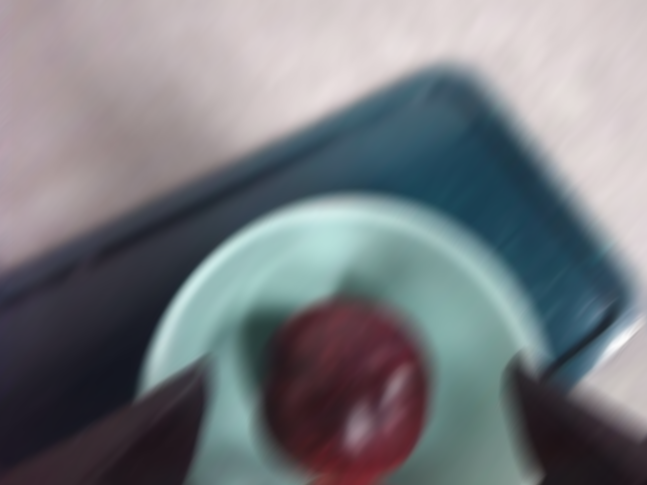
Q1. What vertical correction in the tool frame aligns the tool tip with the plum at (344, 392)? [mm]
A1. 20 mm down

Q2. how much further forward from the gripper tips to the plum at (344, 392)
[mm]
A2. 20 mm

